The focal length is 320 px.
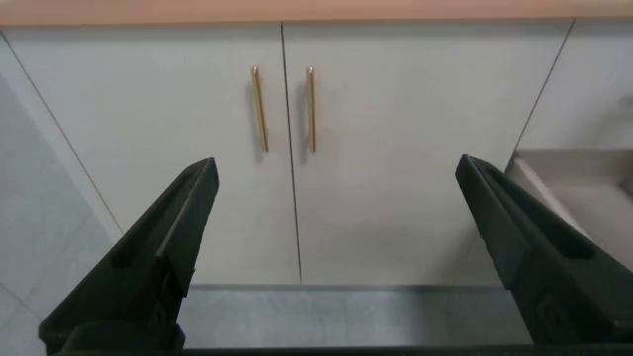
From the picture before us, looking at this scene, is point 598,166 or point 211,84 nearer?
point 211,84

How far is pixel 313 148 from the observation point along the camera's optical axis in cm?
53.6

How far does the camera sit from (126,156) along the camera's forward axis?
57.6cm

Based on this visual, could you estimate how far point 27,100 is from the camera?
0.509 m

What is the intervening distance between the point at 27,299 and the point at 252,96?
0.500 metres

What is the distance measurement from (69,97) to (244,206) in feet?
1.111

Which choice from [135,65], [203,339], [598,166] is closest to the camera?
[135,65]

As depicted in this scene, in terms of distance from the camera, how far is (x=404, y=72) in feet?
1.573

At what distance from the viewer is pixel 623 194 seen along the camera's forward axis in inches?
27.56

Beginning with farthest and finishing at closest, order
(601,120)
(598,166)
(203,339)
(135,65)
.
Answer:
(203,339) → (598,166) → (601,120) → (135,65)

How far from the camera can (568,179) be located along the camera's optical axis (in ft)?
2.299

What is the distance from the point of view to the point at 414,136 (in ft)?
1.812

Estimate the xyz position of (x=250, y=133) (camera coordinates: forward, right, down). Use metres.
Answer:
(0.547, -0.105, -0.080)

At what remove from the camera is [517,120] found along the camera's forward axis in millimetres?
535

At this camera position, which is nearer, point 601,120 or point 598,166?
point 601,120

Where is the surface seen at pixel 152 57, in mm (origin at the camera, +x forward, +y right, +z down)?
(463, -229, -178)

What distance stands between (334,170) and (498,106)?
0.956 ft

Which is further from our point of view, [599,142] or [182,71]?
[599,142]

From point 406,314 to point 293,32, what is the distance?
779 millimetres

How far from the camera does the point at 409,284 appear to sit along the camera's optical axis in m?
0.844

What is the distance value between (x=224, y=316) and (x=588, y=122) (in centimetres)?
92.8

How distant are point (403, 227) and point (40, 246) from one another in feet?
2.234

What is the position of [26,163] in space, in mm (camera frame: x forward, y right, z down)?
(525, -466, -29)
